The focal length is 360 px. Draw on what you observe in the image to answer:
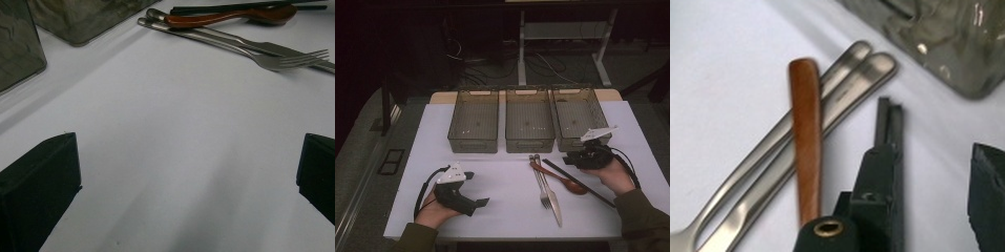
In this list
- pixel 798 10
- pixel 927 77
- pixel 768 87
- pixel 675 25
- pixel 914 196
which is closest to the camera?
pixel 914 196

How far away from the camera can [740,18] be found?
9.86 inches

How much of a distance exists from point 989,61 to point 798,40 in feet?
0.39

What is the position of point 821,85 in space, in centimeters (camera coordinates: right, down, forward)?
(-0.8, -2.1, 19.5)

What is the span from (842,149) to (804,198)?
0.04m

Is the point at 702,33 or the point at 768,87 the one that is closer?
the point at 768,87

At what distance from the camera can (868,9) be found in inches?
7.71

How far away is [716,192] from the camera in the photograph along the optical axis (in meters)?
0.18

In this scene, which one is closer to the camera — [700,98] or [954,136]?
[954,136]

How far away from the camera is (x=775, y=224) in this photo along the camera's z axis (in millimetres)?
163

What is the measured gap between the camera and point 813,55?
0.21 meters

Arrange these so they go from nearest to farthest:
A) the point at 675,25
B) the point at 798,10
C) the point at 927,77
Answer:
the point at 927,77
the point at 798,10
the point at 675,25

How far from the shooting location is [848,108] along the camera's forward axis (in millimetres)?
182

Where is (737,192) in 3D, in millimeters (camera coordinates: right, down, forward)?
(-46, 32, 177)

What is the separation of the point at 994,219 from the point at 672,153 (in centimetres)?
17.8

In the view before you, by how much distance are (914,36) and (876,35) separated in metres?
0.04

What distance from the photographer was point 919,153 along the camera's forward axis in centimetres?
16.1

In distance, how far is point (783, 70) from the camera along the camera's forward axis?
0.699ft

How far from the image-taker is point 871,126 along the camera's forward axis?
0.578ft

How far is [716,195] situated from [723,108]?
5.3 cm

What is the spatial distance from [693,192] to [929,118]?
0.396 feet

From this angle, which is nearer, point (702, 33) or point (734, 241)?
point (734, 241)

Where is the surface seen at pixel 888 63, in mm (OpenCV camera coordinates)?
(27, -33, 187)
